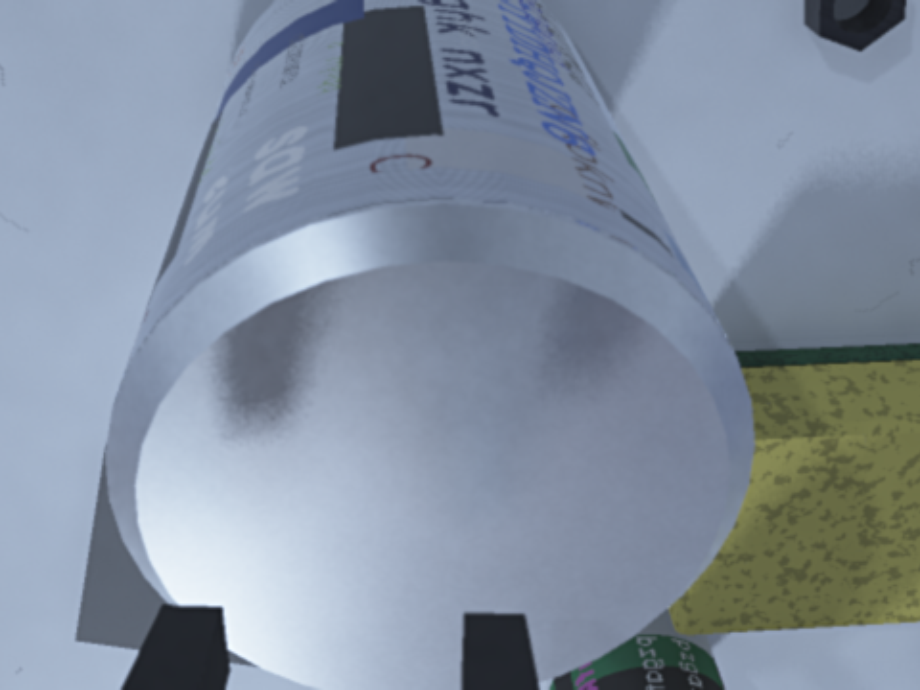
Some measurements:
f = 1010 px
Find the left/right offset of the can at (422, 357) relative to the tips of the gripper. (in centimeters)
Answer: 0.8 cm right
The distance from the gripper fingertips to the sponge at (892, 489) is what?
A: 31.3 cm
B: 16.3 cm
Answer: B
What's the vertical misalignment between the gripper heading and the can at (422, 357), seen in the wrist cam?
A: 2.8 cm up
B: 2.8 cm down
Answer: A
